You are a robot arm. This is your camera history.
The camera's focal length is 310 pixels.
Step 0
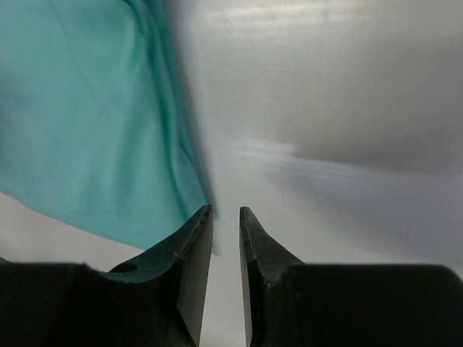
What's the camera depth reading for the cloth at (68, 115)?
24.5 cm

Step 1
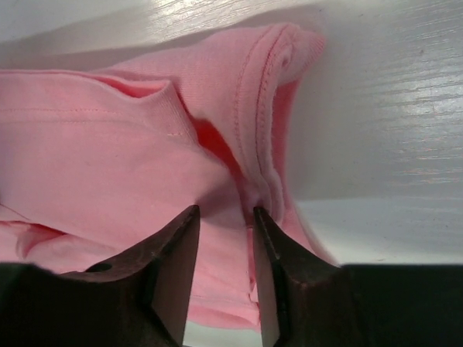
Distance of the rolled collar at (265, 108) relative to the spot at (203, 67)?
2.7 cm

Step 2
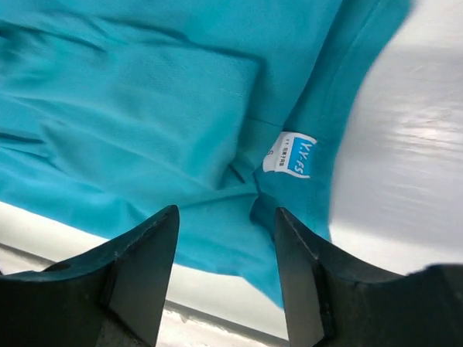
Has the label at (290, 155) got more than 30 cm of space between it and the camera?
no

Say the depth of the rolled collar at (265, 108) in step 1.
11.0 cm

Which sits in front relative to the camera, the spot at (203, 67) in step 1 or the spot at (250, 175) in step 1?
the spot at (203, 67) in step 1

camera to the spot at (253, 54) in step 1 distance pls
10.2 cm

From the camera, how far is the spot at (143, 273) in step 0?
7.0 cm

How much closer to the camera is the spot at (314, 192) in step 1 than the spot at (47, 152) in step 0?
14.8 cm

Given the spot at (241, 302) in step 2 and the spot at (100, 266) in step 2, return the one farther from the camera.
the spot at (241, 302) in step 2

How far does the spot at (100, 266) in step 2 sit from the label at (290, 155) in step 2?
11.7 cm

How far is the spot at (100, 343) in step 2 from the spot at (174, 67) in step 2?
11.0 cm

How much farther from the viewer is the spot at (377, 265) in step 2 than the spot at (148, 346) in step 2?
8.7 cm

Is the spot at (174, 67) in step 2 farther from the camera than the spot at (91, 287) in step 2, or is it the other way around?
the spot at (174, 67) in step 2

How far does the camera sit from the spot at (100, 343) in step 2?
7.2 cm

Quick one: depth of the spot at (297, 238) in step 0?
19.3 cm

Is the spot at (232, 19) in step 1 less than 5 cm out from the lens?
no

